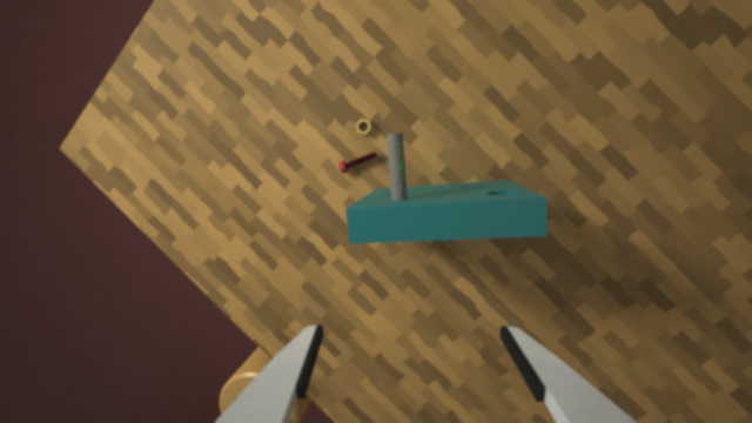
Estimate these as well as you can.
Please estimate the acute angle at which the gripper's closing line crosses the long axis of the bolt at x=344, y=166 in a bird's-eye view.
Approximately 21 deg
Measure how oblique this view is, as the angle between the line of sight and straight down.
Approximately 14 deg
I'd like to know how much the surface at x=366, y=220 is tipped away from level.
Approximately 0 deg
